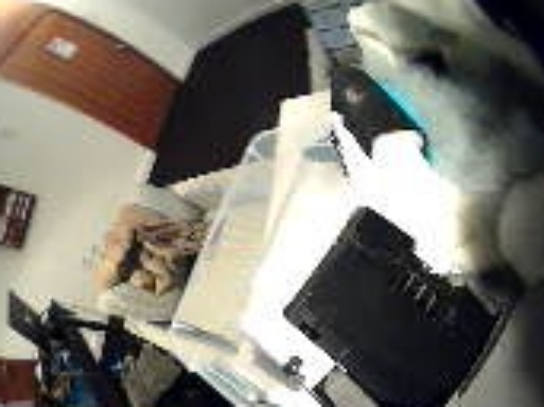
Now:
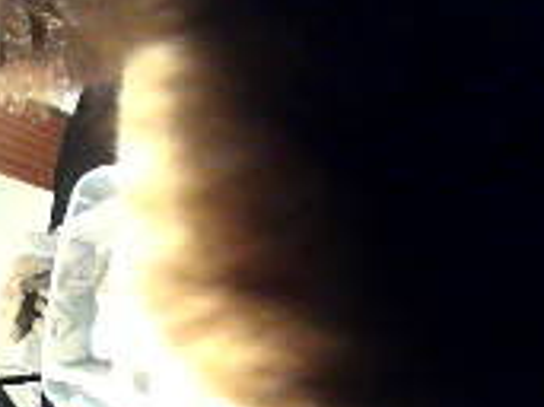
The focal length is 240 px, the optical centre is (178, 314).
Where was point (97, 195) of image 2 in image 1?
[271, 155]
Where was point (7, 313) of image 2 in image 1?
[109, 258]
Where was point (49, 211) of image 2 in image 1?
[149, 170]
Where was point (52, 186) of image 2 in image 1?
[155, 147]
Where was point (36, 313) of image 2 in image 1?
[138, 264]
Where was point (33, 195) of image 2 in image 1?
[136, 152]
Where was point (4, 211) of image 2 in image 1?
[106, 162]
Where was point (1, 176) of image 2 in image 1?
[107, 129]
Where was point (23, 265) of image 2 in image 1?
[130, 214]
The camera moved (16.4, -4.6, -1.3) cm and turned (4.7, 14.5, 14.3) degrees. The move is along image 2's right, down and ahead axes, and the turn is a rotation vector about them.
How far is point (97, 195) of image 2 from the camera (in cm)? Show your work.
In image 1: (271, 155)
Lens distortion: too large to triangulate
Estimated depth ≈ 45.1 cm
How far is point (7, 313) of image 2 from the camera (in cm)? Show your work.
In image 1: (109, 258)
Lens distortion: too large to triangulate
Estimated depth ≈ 88.7 cm
